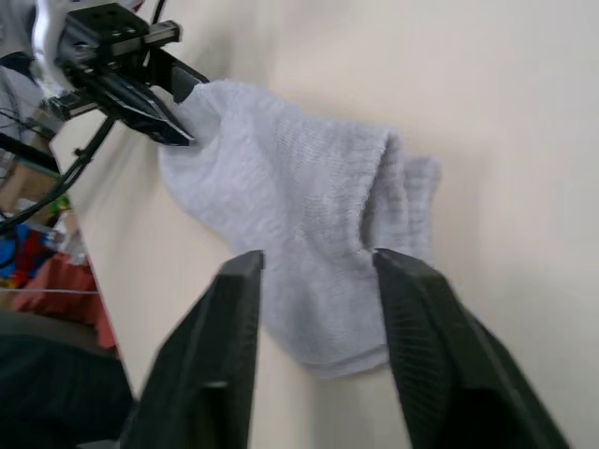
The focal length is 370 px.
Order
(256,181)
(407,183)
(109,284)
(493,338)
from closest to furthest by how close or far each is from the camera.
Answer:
1. (493,338)
2. (407,183)
3. (256,181)
4. (109,284)

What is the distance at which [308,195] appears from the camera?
134 mm

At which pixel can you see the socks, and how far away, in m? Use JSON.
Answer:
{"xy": [290, 224], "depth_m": 0.148}

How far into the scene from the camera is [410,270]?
8.0 centimetres

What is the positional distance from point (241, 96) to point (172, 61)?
0.245 ft

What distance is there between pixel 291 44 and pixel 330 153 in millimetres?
156

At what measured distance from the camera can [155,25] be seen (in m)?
0.233

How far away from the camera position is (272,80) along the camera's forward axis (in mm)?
248

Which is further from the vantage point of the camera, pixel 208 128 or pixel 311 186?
pixel 208 128

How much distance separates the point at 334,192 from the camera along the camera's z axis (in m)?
0.123

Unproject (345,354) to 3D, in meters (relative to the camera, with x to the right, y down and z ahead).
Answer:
(0.015, 0.043, 0.119)

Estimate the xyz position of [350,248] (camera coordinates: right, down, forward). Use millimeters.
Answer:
(16, 8, 116)

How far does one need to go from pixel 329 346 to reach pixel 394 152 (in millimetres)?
67

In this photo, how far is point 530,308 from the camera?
0.108 meters

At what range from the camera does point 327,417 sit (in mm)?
125

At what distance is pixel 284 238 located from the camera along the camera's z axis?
0.150 m

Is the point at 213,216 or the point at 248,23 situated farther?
the point at 248,23

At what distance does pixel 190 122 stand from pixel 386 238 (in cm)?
15.2
